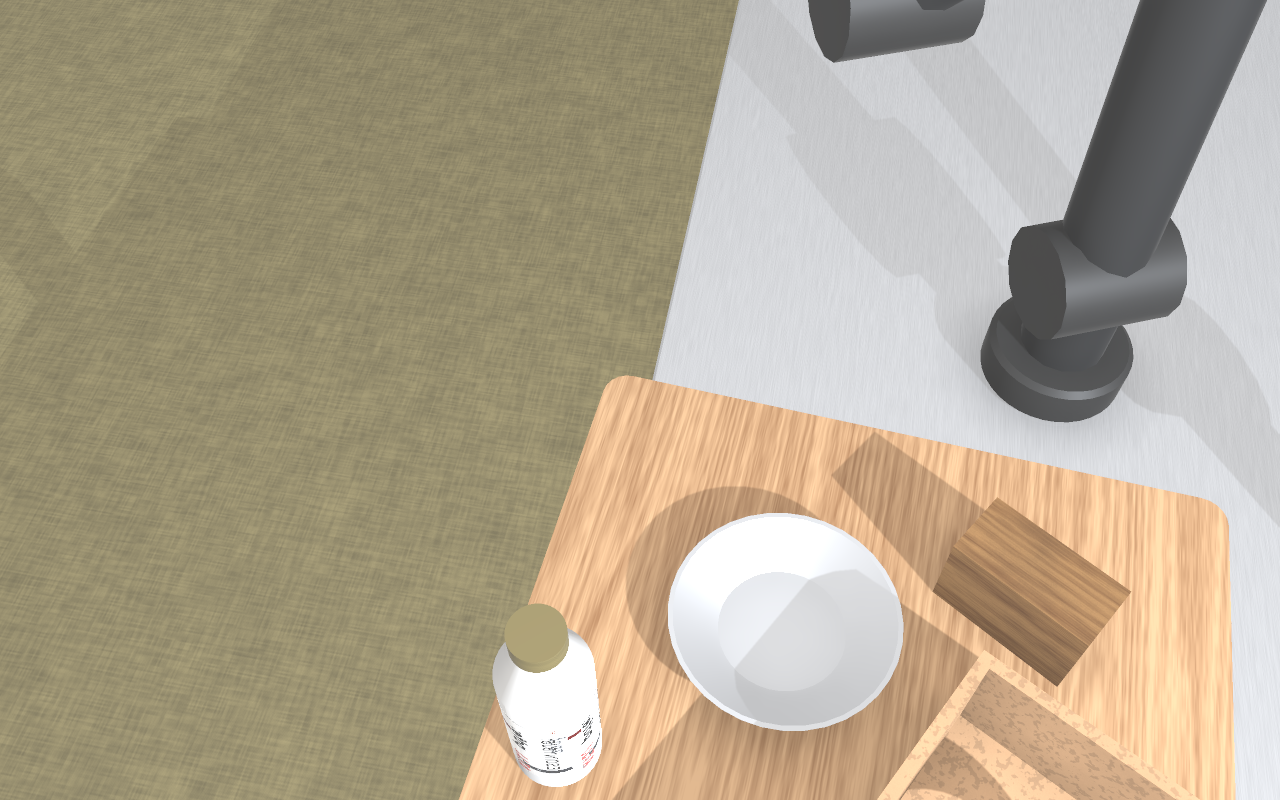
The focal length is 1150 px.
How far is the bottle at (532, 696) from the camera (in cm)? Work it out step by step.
Physical size ≈ 4.9 cm
Edge pixels: (498, 701), (596, 689)
Size in pixels = sqrt((596 - 498)^2 + (701 - 689)^2) = 99 px
Depth = focal length * physical size / size in pixels = 1150 * 4.9 / 99 = 56.9 cm
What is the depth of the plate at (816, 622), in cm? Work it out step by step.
Physical size ≈ 14.1 cm
Edge pixels: (668, 622), (902, 622)
Size in pixels = 902 - 668 = 234 px
Depth = focal length * physical size / size in pixels = 1150 * 14.1 / 234 = 69.3 cm
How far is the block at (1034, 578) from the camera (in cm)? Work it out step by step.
Physical size ≈ 7.3 cm
Edge pixels: (991, 635), (1062, 543)
Size in pixels = sqrt((1062 - 991)^2 + (635 - 543)^2) = 116 px
Depth = focal length * physical size / size in pixels = 1150 * 7.3 / 116 = 72.4 cm
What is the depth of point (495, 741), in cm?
67.7
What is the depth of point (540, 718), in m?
0.571
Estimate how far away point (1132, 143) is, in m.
0.636
